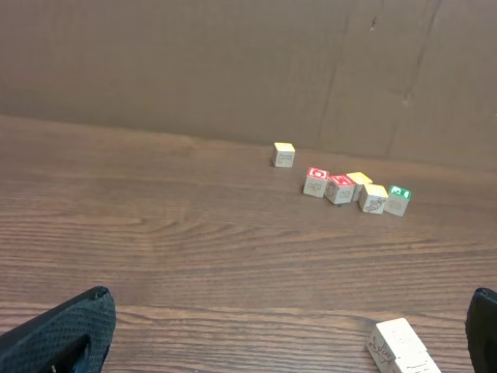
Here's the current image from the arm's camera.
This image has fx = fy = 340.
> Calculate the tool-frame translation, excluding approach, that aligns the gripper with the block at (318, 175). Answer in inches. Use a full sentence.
The in-plane displacement from the gripper axis to the block at (318, 175) amounts to 1.8 in to the right and 4.8 in down.
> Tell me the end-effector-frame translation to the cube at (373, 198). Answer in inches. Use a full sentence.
Measured from the fingertips in the gripper's frame, the cube at (373, 198) lies 4.7 in to the right, 5.7 in down and 13.3 in forward.
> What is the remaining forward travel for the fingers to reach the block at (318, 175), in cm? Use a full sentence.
The axial distance from the jaws to the block at (318, 175) is 36.2 cm.
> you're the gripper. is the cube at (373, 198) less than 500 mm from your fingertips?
yes
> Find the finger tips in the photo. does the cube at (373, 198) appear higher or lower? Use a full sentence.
The cube at (373, 198) is higher in the photo.
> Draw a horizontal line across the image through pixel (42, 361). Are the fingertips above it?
Yes.
